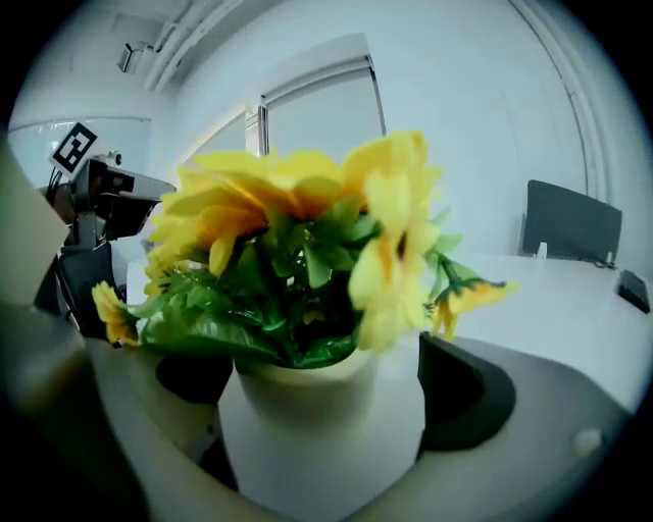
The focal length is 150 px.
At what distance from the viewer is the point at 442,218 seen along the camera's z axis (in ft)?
1.47

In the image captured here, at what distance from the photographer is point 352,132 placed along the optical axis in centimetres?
63.1

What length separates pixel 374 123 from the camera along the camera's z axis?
580 millimetres

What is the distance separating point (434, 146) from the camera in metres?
0.39

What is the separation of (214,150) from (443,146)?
4.882ft

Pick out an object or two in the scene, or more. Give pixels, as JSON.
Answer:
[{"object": "pot", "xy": [314, 399]}]

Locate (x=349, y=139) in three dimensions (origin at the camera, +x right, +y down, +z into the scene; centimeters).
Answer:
(12.7, -59.0, 64.8)

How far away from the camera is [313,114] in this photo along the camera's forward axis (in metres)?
0.66

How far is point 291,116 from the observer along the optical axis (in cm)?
70.8

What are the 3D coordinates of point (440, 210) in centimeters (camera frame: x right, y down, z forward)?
(40.0, -16.4, 44.4)

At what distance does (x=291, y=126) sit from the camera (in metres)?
0.73

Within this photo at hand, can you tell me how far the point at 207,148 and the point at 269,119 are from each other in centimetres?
69.1

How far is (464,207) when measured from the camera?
40.9 cm
